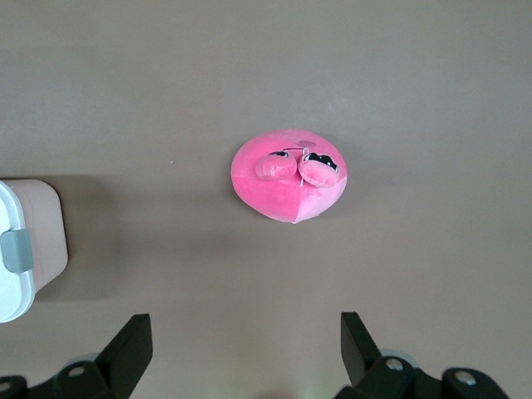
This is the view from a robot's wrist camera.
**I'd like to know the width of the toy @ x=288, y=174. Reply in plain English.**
Edge to edge, the toy @ x=288, y=174 spans 176 mm.

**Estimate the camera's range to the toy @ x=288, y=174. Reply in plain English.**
From where the picture was taken, the toy @ x=288, y=174 is about 415 mm away.

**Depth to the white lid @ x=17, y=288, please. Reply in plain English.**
The estimated depth of the white lid @ x=17, y=288 from the camera is 493 mm.

